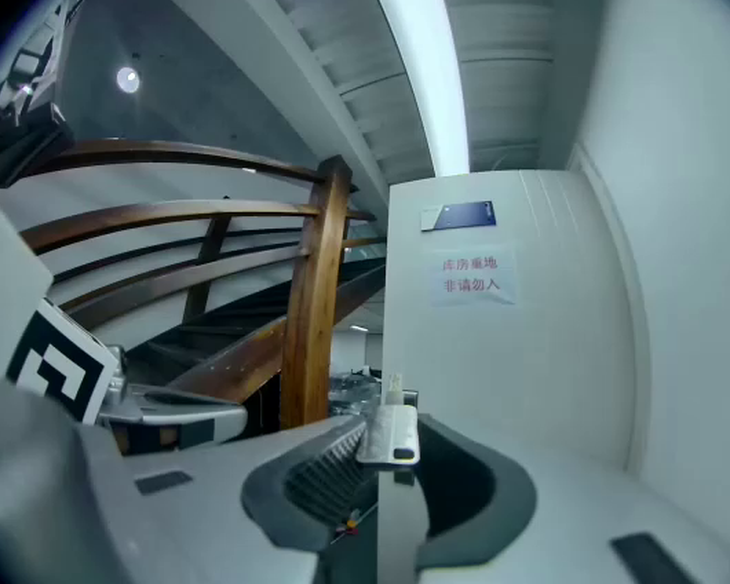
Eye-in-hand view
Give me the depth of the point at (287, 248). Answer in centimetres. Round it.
79 cm
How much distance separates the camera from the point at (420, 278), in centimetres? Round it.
69 cm
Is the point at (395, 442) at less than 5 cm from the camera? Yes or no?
no
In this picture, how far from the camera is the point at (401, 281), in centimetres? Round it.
72 cm
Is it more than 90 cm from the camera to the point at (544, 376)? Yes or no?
no
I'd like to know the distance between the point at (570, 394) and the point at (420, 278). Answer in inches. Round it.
24 in
